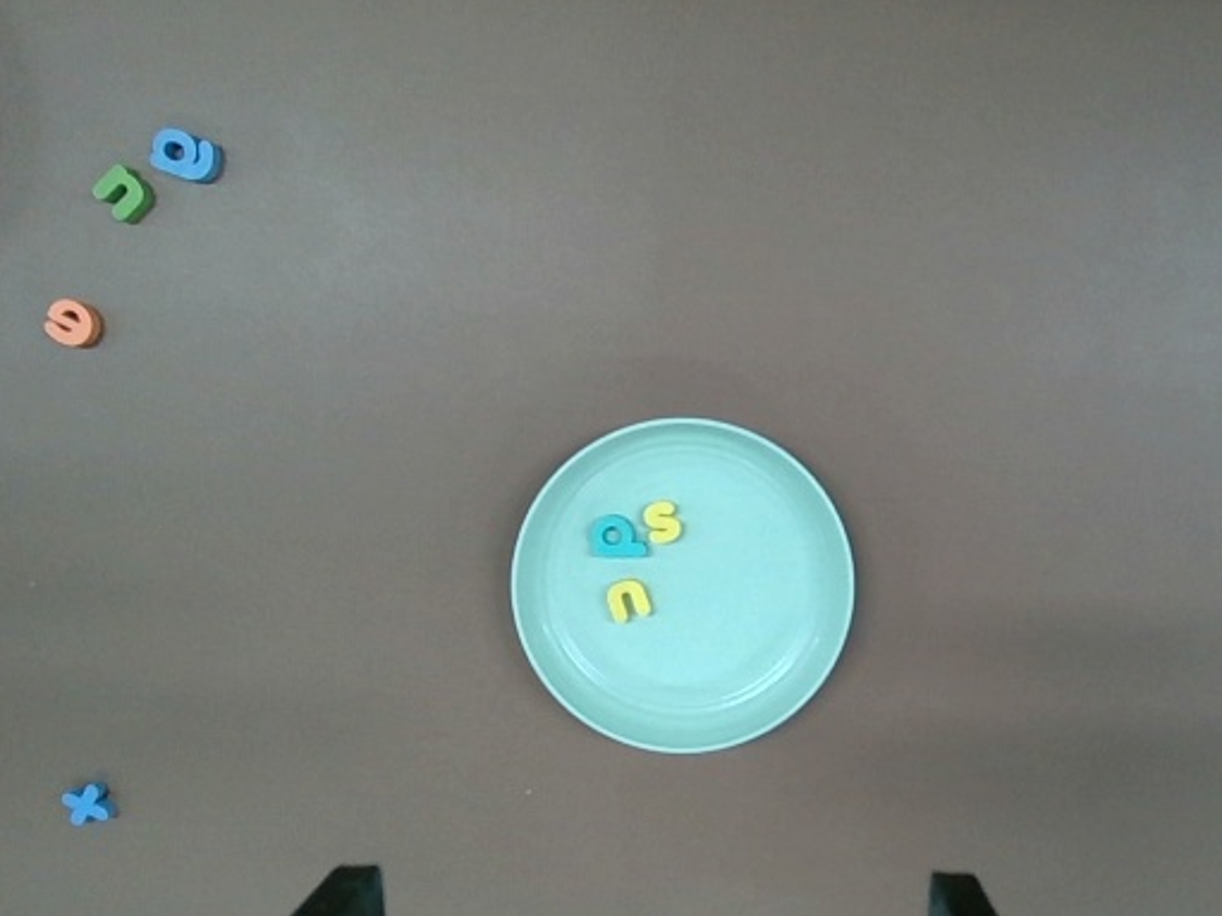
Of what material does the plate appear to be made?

The plate appears to be made of plastic.

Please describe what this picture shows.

The picture shows a brown surface viewed from above, with a pale turquoise plate holding three small letter-shaped pieces and four more colourful letter-shaped pieces lying to the left, while two dark gripper tips are visible at the bottom edge.

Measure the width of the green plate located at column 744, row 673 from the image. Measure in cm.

20.0 cm

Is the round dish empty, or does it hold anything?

It holds a few items.

